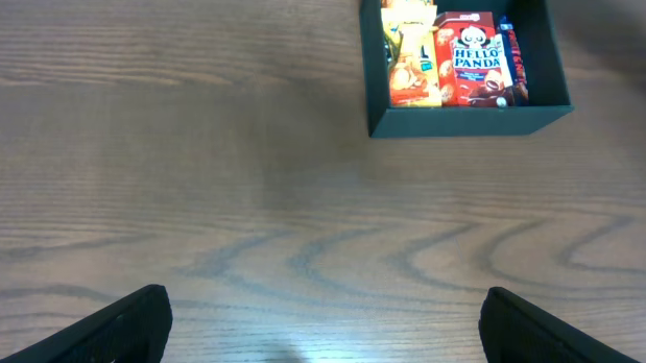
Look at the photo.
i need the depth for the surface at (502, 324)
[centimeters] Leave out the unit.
8.4
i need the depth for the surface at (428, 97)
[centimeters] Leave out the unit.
38.2
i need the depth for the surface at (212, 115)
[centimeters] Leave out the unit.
39.9
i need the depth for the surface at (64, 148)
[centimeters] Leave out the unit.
37.8
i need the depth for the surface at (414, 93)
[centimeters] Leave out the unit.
38.1
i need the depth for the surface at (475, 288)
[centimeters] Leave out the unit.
37.2
